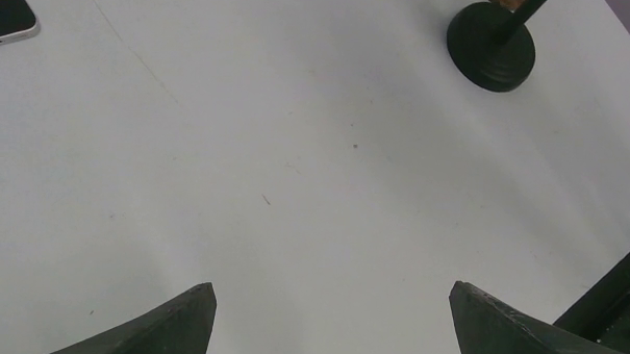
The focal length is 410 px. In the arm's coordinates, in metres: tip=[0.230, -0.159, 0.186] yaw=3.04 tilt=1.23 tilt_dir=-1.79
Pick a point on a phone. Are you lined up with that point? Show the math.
Phone: pixel (19, 23)
Spot straight below the gripper: (263, 332)
Offset right in the image ≈ -0.203 m
Offset up in the image ≈ 0.231 m
Image right, in the arm's axes = (cos(yaw), sin(yaw)) = (cos(3.04), sin(3.04)) = (-0.995, 0.101)
Image up, in the arm's axes = (-sin(yaw), cos(yaw)) = (-0.101, -0.995)
Move = offset right * image right + offset up * image up = -0.203 * (-0.995, 0.101) + 0.231 * (-0.101, -0.995) = (0.179, -0.250) m
Goal = tip + move = (0.230, -0.159) + (0.179, -0.250) = (0.409, -0.409) m
Distance to move = sqrt(0.179^2 + (-0.250)^2) = 0.307 m
Lined up (within 0.02 m)? 0.307 >= 0.02, so no
